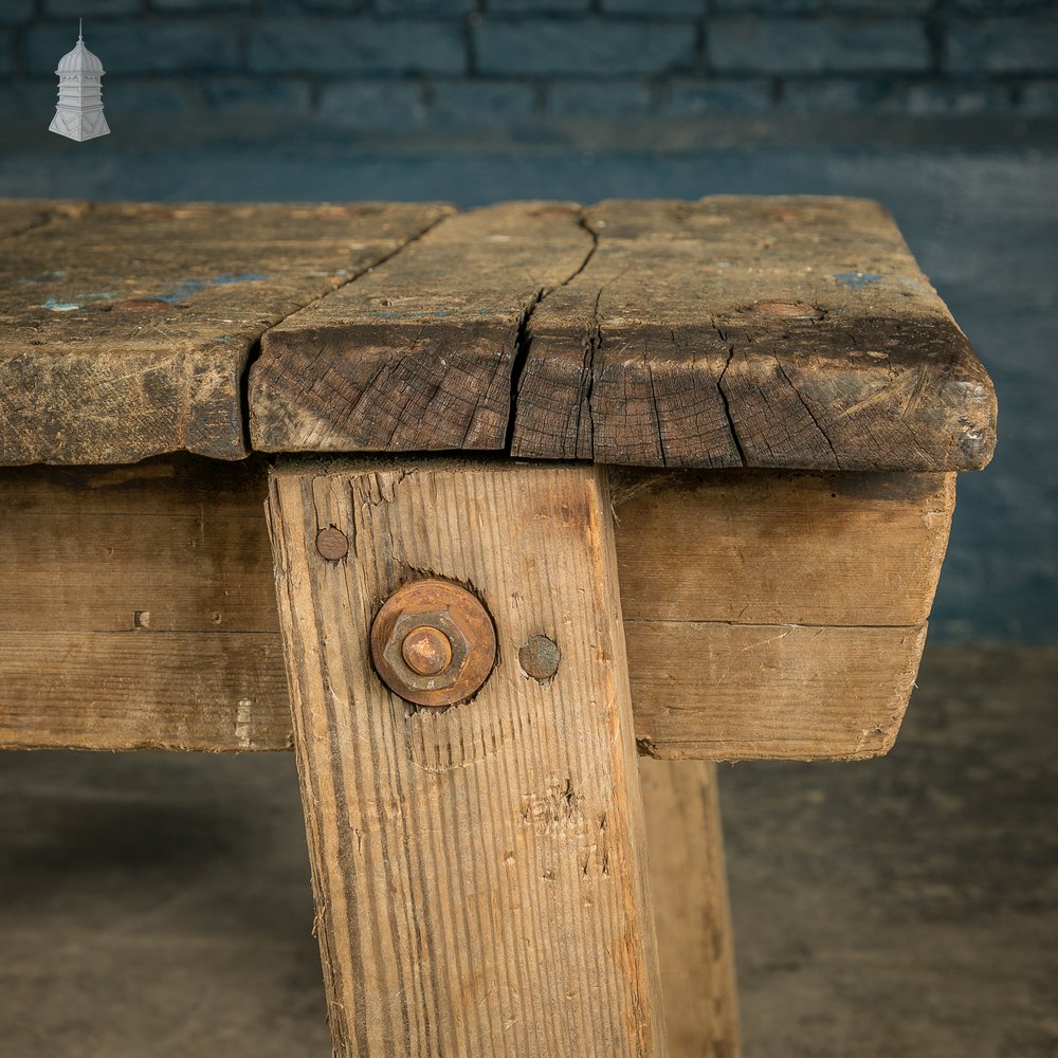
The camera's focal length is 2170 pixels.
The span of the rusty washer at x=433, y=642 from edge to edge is 3.8 cm.
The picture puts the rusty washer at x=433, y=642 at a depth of 64.5 cm.
